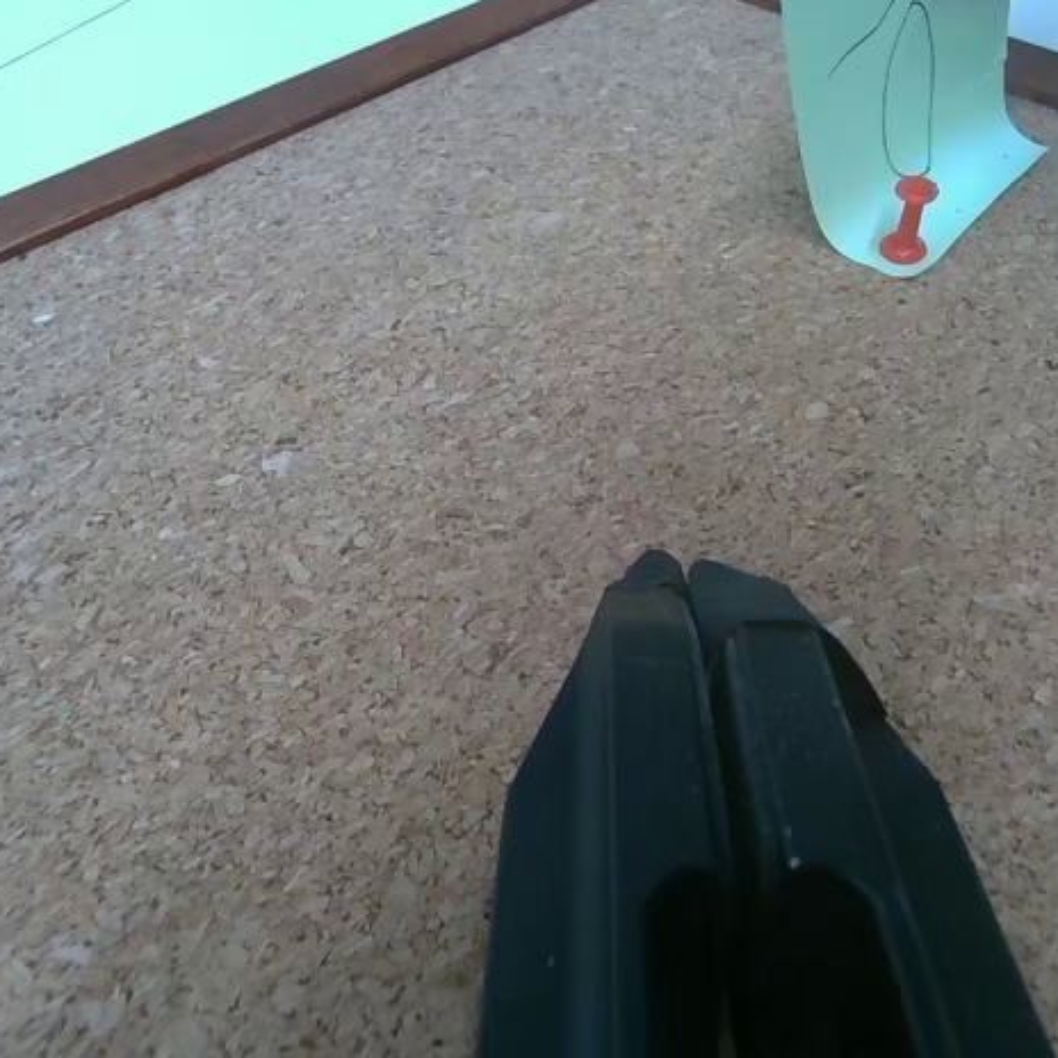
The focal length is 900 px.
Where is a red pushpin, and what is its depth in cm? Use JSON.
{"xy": [899, 247], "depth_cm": 14.6}
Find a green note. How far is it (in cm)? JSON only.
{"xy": [894, 44], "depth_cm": 14.1}
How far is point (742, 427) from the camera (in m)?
0.12
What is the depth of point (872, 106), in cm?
14.4
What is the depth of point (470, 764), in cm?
9.5
